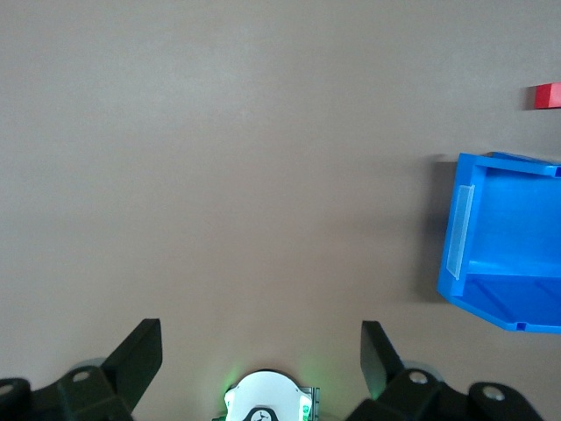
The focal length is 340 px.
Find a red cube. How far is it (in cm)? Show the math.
Pixel: (548, 94)
Endpoints: (547, 84), (547, 108)
Span in pixels = 108 - 84 = 24 px
Physical span ~ 3.8 cm
Depth = focal length * physical span / span in pixels = 340 * 3.8 / 24 = 53.8 cm
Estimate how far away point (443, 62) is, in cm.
55.7
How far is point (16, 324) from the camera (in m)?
0.746
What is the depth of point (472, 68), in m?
0.556
